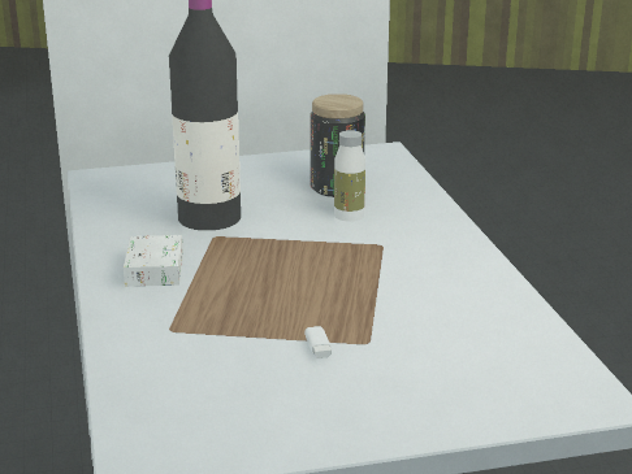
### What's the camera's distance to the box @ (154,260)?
Close to 1.31 metres.

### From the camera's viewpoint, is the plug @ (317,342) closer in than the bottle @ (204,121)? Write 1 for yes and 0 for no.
1

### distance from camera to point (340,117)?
1.50 metres.

